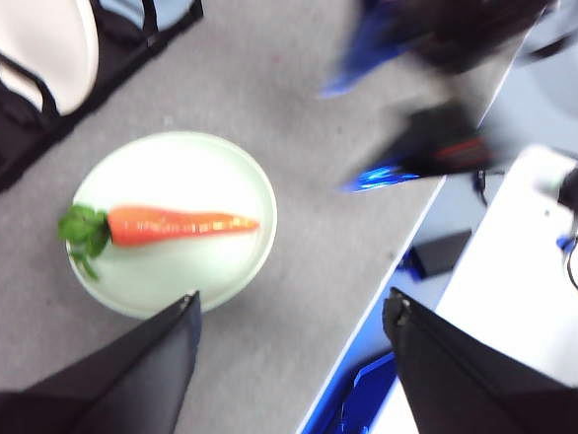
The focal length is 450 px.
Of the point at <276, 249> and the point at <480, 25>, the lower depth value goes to the point at <480, 25>.
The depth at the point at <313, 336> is 41.0 cm.
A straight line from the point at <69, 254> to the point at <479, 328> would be 37.8 cm long.
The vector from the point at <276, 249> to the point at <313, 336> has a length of 9.4 cm.
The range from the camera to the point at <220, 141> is 46.7 cm.
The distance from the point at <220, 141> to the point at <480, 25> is 28.7 cm.
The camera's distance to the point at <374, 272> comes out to 43.7 cm.
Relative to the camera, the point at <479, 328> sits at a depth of 40.9 cm.
